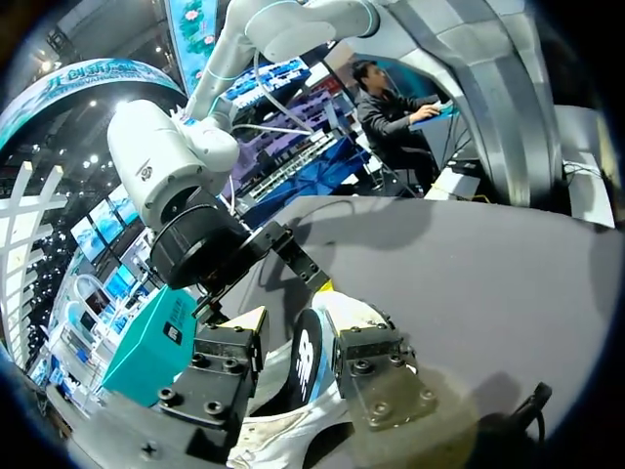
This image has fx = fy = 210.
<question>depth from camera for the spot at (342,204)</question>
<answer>0.583 m</answer>
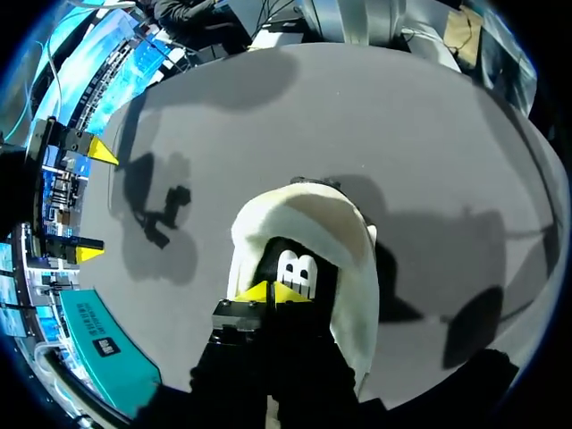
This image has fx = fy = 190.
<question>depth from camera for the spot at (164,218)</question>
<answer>0.234 m</answer>
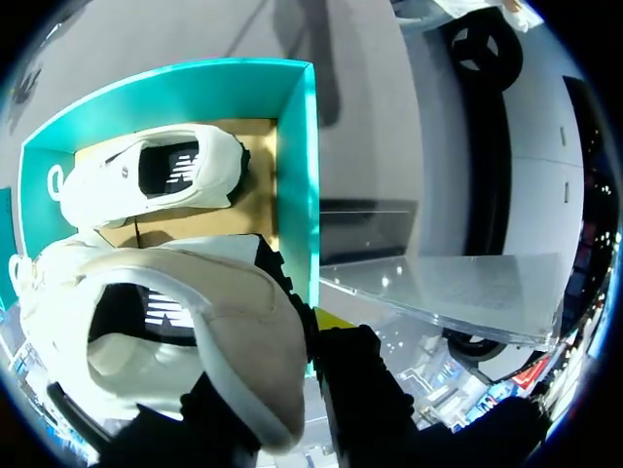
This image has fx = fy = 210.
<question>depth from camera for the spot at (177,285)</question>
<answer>0.066 m</answer>
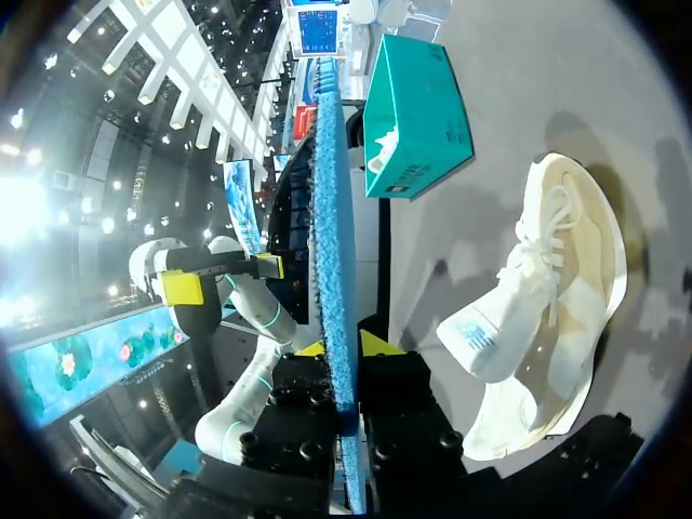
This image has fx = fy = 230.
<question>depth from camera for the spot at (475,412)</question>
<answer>0.277 m</answer>
